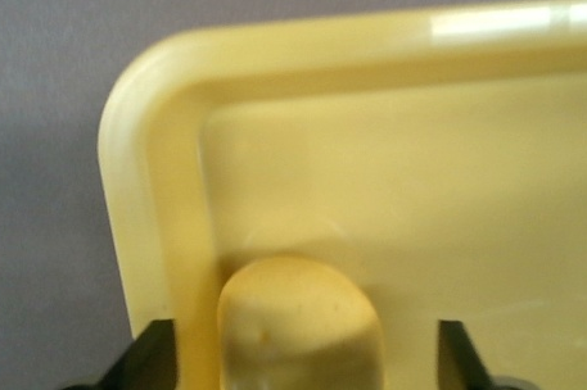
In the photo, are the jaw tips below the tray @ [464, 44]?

Yes.

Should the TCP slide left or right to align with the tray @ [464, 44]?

Right.

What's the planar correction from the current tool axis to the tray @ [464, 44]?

51 millimeters to the right and 103 millimeters up.

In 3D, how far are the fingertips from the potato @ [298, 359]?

About 3 millimeters.

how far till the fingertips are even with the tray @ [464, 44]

About 8 millimeters.

